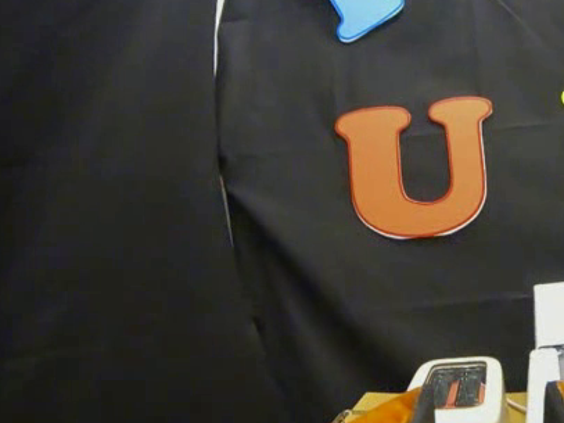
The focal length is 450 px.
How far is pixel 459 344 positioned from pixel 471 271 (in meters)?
0.166

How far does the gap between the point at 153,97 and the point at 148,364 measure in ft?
1.722

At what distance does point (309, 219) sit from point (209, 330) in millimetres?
315

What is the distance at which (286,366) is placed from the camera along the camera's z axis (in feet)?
3.016

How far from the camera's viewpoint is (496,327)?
72.5 centimetres

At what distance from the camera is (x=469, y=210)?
29.61 inches

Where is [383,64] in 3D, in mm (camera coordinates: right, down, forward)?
(183, -331, 825)

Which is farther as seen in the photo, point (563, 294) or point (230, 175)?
point (230, 175)

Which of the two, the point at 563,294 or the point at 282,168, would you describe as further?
the point at 282,168

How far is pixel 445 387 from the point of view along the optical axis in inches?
18.38

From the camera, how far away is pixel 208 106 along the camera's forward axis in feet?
2.919

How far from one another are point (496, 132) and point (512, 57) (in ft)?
0.574

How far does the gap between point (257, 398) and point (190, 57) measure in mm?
776

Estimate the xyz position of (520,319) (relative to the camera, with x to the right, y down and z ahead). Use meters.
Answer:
(0.421, 0.236, 0.705)

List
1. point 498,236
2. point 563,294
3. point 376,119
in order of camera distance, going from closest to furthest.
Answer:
1. point 563,294
2. point 498,236
3. point 376,119

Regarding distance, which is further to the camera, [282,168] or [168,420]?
[282,168]

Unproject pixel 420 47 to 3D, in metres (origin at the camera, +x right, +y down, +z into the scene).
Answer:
(0.250, -0.369, 0.792)

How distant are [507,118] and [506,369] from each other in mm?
551

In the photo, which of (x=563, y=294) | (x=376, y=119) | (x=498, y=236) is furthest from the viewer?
(x=376, y=119)

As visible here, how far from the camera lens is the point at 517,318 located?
708mm

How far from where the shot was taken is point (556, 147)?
26.69 inches

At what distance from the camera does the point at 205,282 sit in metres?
0.844

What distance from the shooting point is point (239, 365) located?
855mm
